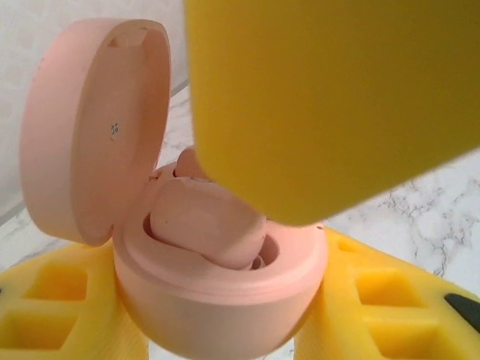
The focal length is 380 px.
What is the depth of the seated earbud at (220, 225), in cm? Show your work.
Actual span ≈ 2.1 cm
Endpoints: (155, 198), (262, 243)
Span in the image = √((262 - 155)² + (243 - 198)²) = 116 px
Depth = focal length · actual span / span in the image = 380 · 2.1 / 116 = 6.9 cm
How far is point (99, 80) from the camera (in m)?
0.07
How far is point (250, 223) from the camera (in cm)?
6.2
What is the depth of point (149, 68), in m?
0.09
